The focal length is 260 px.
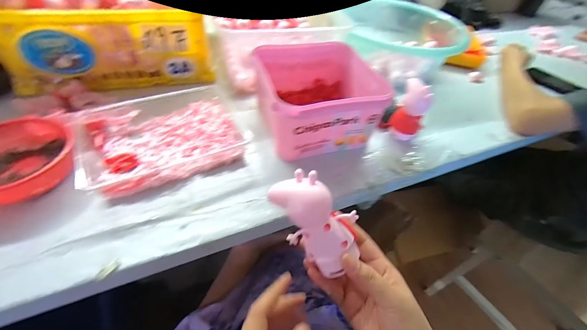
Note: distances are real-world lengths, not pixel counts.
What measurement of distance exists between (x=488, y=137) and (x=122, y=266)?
0.650 meters

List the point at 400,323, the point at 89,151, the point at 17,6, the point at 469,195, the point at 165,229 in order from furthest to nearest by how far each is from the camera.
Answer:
the point at 469,195
the point at 17,6
the point at 89,151
the point at 165,229
the point at 400,323

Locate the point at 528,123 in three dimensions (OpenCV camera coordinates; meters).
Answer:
(0.465, -0.081, 0.521)

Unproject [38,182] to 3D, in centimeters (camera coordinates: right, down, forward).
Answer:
(-32.2, 2.2, 33.4)

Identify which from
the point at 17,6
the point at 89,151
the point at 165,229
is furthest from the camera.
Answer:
the point at 17,6

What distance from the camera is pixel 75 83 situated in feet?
1.580

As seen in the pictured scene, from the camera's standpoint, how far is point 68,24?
438mm

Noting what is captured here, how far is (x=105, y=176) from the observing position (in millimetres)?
370

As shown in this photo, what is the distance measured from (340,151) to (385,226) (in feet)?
1.277

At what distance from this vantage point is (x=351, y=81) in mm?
511

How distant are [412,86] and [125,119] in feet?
1.615

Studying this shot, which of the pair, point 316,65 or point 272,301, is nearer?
point 272,301

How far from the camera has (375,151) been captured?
1.567 ft

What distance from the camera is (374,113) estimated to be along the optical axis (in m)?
0.413

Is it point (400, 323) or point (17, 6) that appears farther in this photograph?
point (17, 6)

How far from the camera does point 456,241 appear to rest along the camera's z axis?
87.3cm

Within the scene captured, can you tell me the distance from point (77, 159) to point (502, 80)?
897mm

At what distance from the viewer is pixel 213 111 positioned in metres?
0.465

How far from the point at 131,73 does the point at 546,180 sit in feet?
3.310

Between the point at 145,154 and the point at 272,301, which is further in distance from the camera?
the point at 145,154

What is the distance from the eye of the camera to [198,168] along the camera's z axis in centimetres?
39.2

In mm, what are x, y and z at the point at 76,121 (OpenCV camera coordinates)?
(-323, -65, 393)

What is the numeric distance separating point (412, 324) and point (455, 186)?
0.726m
